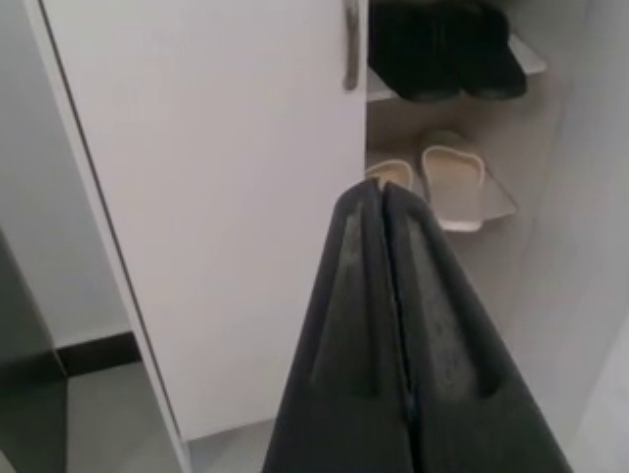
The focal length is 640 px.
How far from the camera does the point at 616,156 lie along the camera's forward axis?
70.6cm

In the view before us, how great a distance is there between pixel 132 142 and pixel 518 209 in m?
0.563

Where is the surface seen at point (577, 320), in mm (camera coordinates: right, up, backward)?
(353, -114, -867)

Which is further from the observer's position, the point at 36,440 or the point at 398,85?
the point at 36,440

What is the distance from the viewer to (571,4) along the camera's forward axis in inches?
27.30

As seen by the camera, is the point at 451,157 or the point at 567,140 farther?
the point at 451,157

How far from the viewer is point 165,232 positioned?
2.235 ft

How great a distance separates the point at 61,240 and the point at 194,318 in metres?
0.381

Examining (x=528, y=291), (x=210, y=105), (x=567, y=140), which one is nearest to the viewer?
(x=210, y=105)

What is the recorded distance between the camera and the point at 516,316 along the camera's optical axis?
1006mm

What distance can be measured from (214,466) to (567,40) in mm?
816

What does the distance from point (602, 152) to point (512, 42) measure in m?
0.185

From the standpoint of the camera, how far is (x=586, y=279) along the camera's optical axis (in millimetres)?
824

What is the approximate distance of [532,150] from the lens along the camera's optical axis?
33.26 inches

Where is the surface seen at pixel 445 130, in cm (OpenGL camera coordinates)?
(20.9, 16.9, -103.5)

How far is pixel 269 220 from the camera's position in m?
0.709

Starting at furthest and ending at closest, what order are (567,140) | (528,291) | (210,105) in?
(528,291) → (567,140) → (210,105)

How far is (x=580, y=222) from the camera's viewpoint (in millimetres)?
803

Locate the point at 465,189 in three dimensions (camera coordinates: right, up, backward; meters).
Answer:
(0.219, 0.068, -0.946)

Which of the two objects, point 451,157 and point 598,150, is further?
point 451,157

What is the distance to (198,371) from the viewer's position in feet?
2.781

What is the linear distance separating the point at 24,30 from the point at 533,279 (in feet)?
2.520

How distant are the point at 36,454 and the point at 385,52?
2.475ft
